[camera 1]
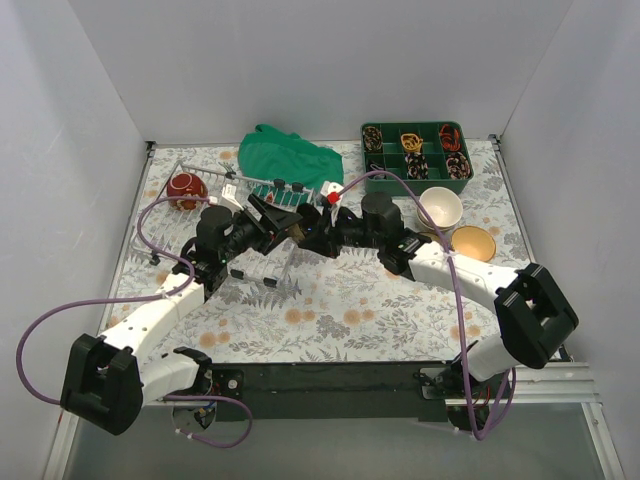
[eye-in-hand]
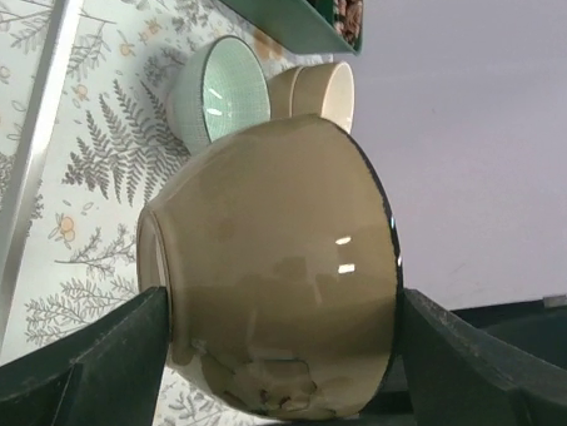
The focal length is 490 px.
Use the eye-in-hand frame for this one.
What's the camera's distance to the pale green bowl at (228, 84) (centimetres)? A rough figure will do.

44 cm

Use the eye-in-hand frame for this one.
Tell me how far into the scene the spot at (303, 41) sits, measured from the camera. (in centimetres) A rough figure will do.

59 cm

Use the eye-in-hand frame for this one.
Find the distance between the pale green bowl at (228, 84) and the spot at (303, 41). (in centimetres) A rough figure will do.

19 cm

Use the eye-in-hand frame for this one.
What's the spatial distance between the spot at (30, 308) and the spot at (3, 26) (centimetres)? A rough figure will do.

16 cm

